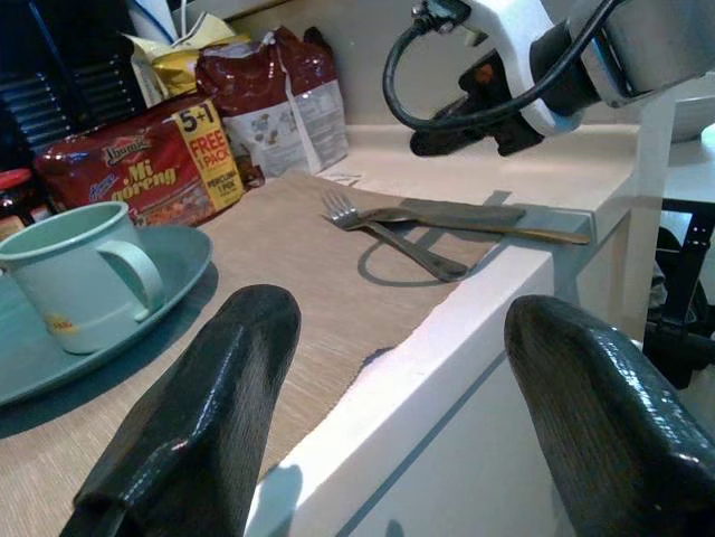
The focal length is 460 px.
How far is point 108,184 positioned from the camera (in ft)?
1.449

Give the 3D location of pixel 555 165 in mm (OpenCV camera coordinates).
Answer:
(186, -99, 428)

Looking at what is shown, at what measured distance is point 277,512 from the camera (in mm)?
186

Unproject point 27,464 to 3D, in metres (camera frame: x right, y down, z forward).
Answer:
(-0.174, 0.102, 0.236)

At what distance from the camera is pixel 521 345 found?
0.316ft

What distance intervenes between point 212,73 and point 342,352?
40.0 centimetres

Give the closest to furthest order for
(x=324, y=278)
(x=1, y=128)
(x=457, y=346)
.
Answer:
1. (x=457, y=346)
2. (x=324, y=278)
3. (x=1, y=128)

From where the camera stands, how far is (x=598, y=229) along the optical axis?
364 mm

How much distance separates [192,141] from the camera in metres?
0.490

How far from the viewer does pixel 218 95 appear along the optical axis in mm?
510

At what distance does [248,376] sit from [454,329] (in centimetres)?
20.5

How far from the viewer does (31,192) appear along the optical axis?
44.4 cm

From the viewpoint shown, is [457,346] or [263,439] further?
[457,346]

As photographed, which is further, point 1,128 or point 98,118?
point 98,118

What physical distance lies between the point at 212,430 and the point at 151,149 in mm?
470

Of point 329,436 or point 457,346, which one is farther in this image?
point 457,346

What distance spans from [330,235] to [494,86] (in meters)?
0.199

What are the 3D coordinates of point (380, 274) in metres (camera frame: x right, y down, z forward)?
(0.015, 0.004, 0.328)

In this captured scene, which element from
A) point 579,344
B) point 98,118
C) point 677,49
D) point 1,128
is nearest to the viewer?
point 579,344

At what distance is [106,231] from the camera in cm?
28.4

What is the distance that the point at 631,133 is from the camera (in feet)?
1.258

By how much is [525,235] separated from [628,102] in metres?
0.122

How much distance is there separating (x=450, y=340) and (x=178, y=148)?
373mm
